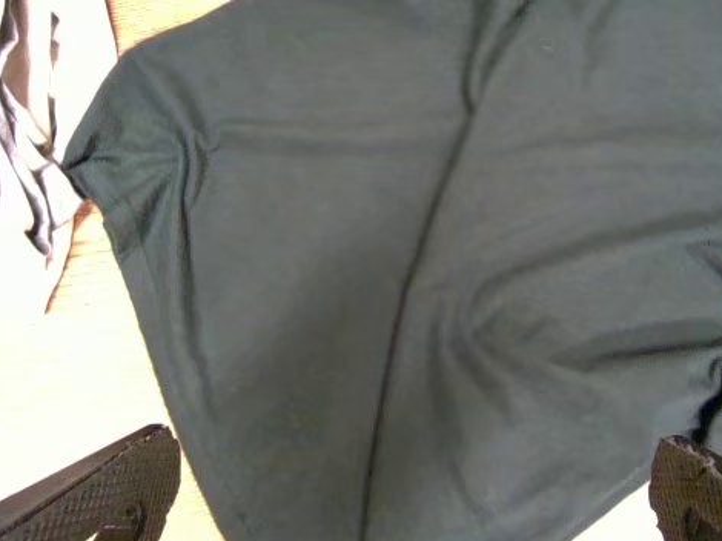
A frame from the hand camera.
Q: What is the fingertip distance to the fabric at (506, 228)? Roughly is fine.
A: 26 cm
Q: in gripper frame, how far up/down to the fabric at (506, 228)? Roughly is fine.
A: down: 5 cm
